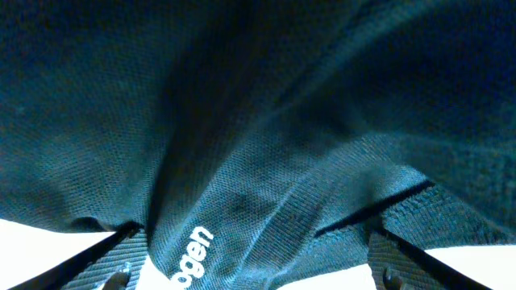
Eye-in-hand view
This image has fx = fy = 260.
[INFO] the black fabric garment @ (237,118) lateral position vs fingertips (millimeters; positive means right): -5
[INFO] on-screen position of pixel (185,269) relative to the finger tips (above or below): below
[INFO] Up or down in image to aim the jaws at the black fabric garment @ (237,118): up
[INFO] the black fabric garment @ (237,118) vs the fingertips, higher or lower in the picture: higher
